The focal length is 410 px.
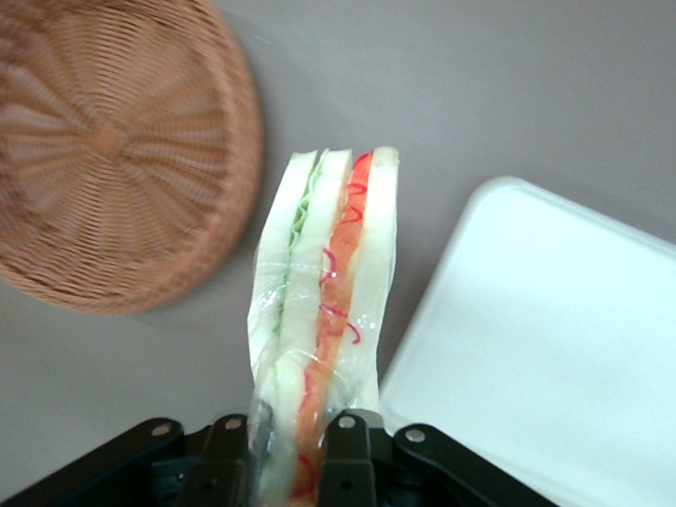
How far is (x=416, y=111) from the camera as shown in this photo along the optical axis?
348 mm

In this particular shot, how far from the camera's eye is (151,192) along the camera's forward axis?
367 mm

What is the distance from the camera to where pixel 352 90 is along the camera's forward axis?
349mm

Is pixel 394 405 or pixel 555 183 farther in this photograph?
pixel 394 405

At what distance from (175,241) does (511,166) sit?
304mm

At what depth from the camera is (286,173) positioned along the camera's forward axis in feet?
0.571

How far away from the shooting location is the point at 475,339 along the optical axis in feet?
1.252

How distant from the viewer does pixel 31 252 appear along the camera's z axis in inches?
14.43

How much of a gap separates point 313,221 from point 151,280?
0.256m

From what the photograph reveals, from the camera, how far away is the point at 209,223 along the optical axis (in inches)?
13.87

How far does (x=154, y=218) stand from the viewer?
372 mm

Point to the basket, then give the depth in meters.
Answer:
(117, 160), 0.365 meters

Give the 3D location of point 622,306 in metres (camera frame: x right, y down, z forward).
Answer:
(0.251, 0.043, 0.363)

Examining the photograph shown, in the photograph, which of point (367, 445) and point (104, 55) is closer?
point (367, 445)

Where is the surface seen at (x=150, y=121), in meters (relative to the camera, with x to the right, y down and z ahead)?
(-0.166, -0.119, 0.355)

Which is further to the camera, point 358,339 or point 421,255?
point 421,255

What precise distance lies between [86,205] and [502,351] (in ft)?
1.342

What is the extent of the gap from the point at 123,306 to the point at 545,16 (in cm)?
42.2
